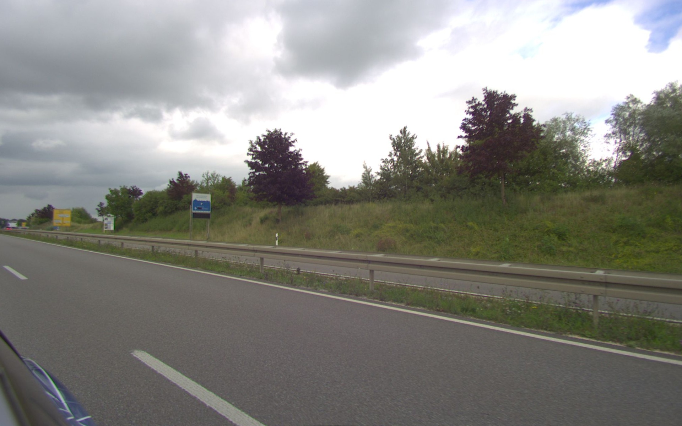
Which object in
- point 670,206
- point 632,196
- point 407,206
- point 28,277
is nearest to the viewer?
point 28,277

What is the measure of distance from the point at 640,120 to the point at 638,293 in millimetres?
27264

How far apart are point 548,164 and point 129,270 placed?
27703 mm

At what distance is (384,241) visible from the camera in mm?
23741

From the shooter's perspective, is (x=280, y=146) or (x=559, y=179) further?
(x=280, y=146)

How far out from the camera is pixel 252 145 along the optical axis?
3423cm

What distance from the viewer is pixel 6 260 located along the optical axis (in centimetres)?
1466

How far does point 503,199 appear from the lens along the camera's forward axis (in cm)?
2240

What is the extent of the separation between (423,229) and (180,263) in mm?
15255

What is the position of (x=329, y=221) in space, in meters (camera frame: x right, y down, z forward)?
(-0.54, 0.78, 29.86)

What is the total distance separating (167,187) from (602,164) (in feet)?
212

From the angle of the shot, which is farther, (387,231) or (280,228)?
(280,228)

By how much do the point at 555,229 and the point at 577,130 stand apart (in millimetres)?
13281

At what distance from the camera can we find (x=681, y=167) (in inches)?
816

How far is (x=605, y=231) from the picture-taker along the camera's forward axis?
16.8 meters

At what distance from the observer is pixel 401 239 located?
23515mm

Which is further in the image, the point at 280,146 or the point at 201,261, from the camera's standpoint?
the point at 280,146

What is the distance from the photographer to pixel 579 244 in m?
16.7

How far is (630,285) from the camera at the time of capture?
4641 millimetres

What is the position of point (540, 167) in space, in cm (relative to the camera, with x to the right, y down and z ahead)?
(1561, -326, 2707)

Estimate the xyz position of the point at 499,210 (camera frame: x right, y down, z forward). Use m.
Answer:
(10.02, -0.08, 21.74)

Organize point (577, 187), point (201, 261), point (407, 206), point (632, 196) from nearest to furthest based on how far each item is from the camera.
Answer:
point (201, 261), point (632, 196), point (577, 187), point (407, 206)

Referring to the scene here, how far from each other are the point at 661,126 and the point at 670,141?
470 centimetres
